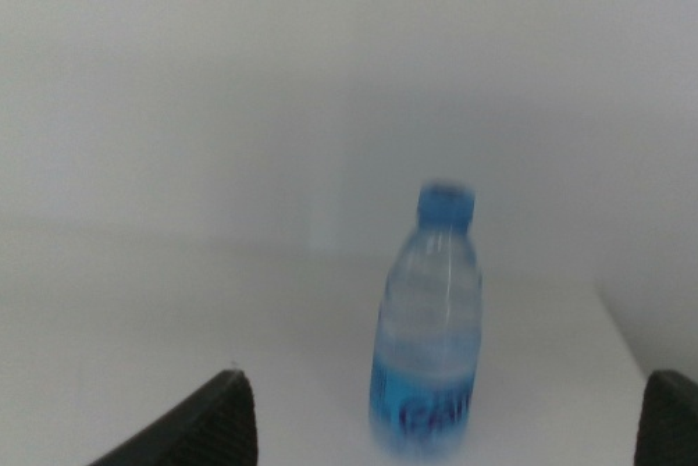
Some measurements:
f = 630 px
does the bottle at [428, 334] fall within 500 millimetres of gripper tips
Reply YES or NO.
YES.
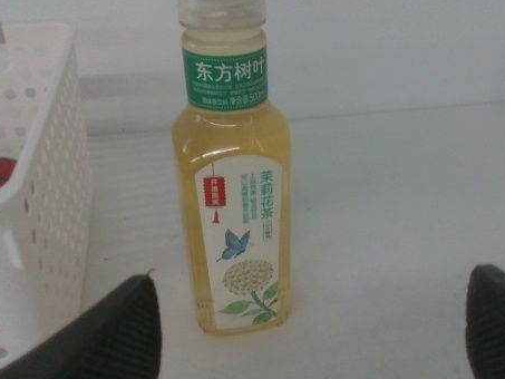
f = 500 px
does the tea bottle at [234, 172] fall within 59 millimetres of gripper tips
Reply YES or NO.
NO.
